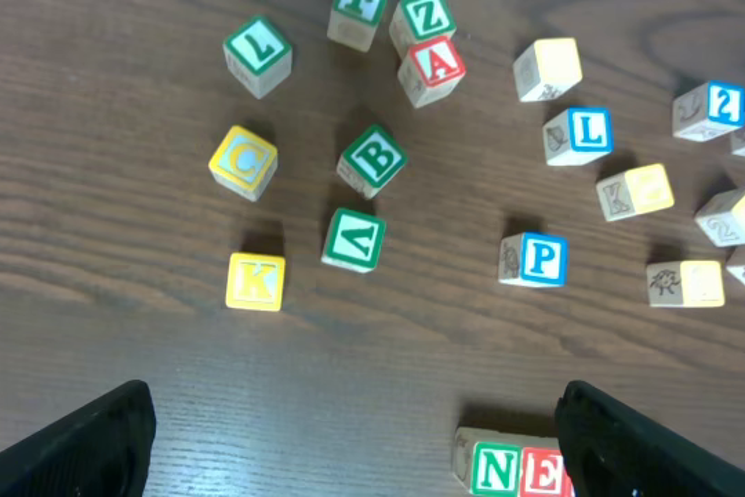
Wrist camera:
Q1. To bring the block seen at (258,50) into the middle of the view after focusing on the wooden cube seen at (709,109), should I tell the operator to pan right or left?
[A] left
[B] right
A1. A

Q2. Which way should the gripper move sideways to back away from the block seen at (258,50), right or left, from the camera's view?
[A] left
[B] right
A2. B

Q3. A person facing toward the camera: which side of the yellow-topped cube seen at (255,280) is the wooden cube seen at (709,109) on for them, left or right?
[A] right
[B] left
A3. B

Q4. Is the statement 'the yellow-topped cube seen at (255,280) is to the left of the gripper, as the camera sees it' false or true?
[A] false
[B] true
A4. B

